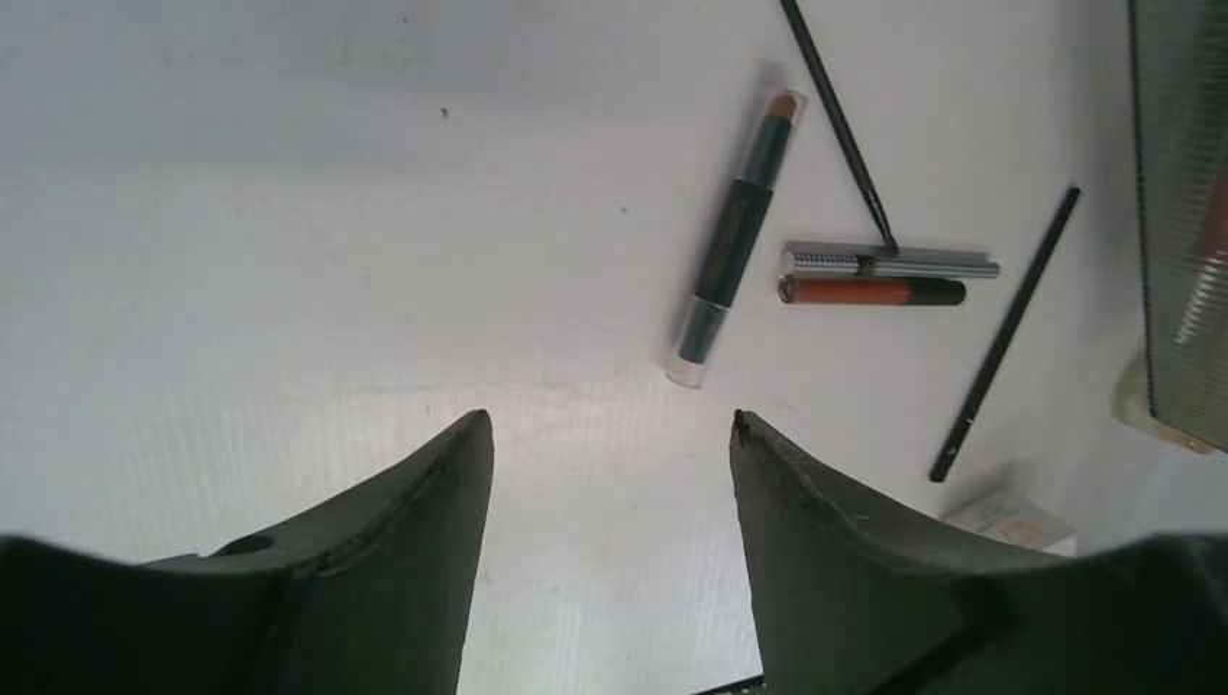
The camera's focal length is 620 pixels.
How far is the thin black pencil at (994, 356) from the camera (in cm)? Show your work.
Physical size ≈ 17.6 cm
Edges: (935, 480), (1077, 187)
Apparent size = sqrt((1077 - 935)^2 + (480 - 187)^2) = 326 px
Depth = focal length * physical size / apparent size = 620 * 17.6 / 326 = 33.5 cm
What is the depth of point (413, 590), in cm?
9.0
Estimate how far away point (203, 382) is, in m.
0.20
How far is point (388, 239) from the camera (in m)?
0.21
